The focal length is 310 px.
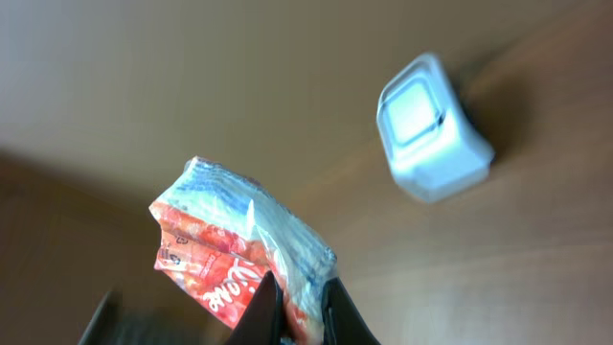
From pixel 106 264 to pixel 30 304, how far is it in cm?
17.1

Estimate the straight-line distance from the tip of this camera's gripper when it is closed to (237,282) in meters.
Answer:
0.03

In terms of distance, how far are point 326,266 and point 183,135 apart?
2.024 ft

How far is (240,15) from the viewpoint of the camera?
1.290 ft

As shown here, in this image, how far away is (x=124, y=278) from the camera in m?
0.87

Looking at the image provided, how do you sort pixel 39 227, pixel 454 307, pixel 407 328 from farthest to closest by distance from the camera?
pixel 39 227
pixel 407 328
pixel 454 307

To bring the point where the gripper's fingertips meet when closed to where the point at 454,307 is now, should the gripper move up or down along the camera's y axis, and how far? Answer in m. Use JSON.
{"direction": "down", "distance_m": 0.091}

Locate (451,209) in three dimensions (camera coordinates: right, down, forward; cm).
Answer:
(16.2, 4.1, 33.8)

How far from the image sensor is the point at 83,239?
842mm

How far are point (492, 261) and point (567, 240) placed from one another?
0.194 feet

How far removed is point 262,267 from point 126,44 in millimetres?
497

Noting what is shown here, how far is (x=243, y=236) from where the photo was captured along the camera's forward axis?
97 mm

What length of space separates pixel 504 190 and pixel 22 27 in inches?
27.07

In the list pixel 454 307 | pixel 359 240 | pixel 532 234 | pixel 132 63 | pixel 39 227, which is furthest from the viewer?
pixel 39 227

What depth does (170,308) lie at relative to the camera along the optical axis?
0.90 meters

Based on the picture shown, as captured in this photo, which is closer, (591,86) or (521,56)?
(591,86)

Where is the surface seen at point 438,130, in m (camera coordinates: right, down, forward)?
(0.137, -0.042, 0.315)

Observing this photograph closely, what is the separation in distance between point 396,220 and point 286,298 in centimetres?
35.6

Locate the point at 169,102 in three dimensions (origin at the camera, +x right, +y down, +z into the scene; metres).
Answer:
(-0.243, -0.126, 0.559)

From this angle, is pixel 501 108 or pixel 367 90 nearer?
pixel 501 108

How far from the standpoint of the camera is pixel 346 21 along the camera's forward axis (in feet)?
1.23

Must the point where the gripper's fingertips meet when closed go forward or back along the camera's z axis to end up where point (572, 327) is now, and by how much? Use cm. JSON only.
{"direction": "forward", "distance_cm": 11.5}

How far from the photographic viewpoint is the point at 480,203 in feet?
1.02

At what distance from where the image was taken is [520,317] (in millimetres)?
237

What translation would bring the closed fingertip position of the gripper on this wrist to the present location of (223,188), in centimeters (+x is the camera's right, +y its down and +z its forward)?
(-2.6, -2.9, 0.8)

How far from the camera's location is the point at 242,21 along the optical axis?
0.40m

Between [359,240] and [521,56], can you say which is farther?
[359,240]
